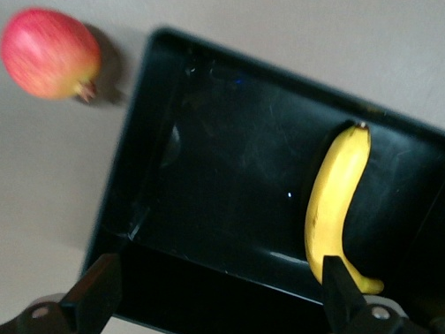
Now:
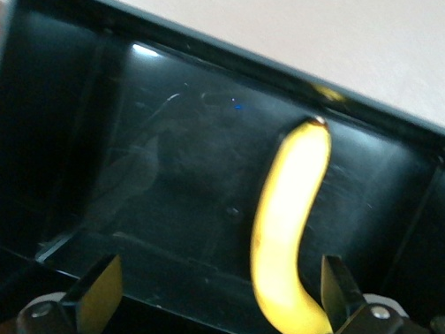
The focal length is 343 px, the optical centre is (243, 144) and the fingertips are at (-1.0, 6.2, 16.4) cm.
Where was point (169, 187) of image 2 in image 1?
[237, 178]
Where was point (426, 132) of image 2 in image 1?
out of view
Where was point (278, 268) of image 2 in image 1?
[328, 242]
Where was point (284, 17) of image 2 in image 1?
[333, 39]
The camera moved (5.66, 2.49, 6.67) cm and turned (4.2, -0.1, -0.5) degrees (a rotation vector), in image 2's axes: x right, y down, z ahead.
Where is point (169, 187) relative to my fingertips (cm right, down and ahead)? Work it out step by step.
Same point in image 1: (237, 178)
Lens distortion: small
Corrected for the turn = (237, 178) rotated by (-4.2, 0.1, 0.5) degrees = (237, 204)
Parallax in x = 237 - 169 = 68 px
Pixels from centre = 237 - 243 = -6 px
Depth = (focal length × move right - pixels from centre × move ahead) / parallax = (343 × 5.66 - (-6) × 6.67) / 68 = (1941.38 - (-40.02)) / 68 = 1981.4 / 68 = 29.1 cm
Right of the camera = (x - centre x) × depth / focal length = (169 - 243) × 29.1 / 343 = -6.3 cm
Down from the camera = (y - centre y) × depth / focal length = (187 - 144) × 29.1 / 343 = 3.6 cm
From the fingertips = (right, down, depth) - fingertips = (-6.3, 3.6, 29.1) - (-1.0, 6.2, 16.4) = (-5.3, -2.6, 12.7) cm
Would closing now pinch that exact spot? no
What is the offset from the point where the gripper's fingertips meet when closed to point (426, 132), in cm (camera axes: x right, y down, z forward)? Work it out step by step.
Same point in image 1: out of view, so can't triangulate
Depth by eye ≈ 20.2 cm
Right of the camera = (x - centre x) × depth / focal length = (426 - 243) × 20.2 / 343 = 10.8 cm
Down from the camera = (y - centre y) × depth / focal length = (132 - 144) × 20.2 / 343 = -0.7 cm
From the fingertips = (right, down, depth) - fingertips = (10.8, -0.7, 20.2) - (-1.0, 6.2, 16.4) = (11.8, -6.9, 3.8) cm
Would closing now pinch that exact spot? no
